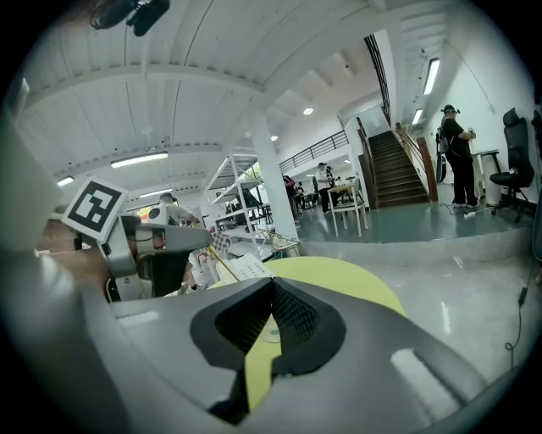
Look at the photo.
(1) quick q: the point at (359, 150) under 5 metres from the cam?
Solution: Yes
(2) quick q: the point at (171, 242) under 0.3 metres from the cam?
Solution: Yes
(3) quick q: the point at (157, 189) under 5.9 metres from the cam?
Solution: Yes
